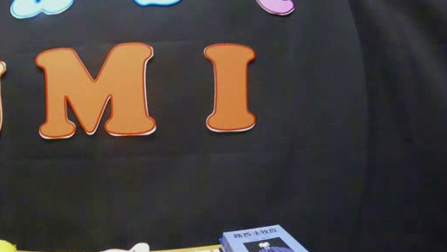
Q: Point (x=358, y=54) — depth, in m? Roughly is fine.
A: Looks like 0.96 m.
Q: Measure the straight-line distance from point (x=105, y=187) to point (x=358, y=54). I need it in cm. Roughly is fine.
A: Roughly 103 cm in a straight line.
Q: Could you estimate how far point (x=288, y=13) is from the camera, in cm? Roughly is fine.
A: Maybe 95 cm.
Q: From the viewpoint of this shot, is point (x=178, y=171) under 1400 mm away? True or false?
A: true
